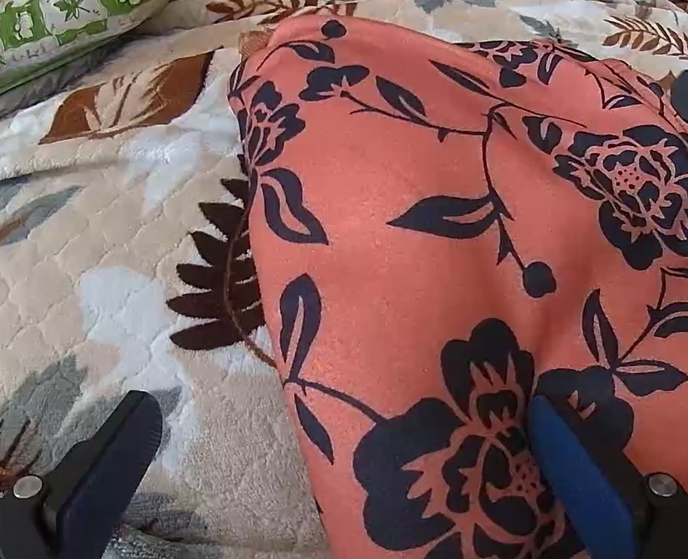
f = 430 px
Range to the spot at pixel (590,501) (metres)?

0.071 m

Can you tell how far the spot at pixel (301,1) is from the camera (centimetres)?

34.7 cm

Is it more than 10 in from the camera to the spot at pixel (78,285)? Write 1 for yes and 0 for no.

0

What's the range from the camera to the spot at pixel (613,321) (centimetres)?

11.1 cm

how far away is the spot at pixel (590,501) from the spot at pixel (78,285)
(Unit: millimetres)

213 mm

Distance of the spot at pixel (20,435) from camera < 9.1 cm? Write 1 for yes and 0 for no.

0

